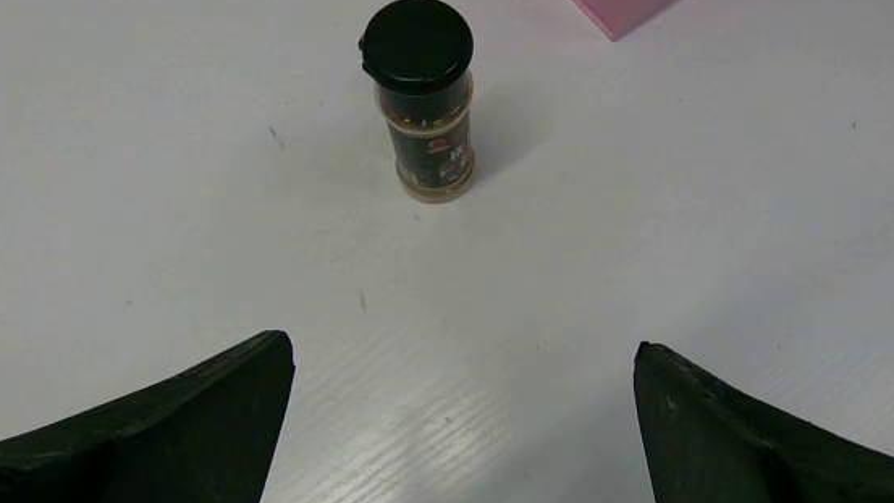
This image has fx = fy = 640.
the spice jar lateral displacement	left: 0.7 in
gripper advance to level with the spice jar	4.7 in
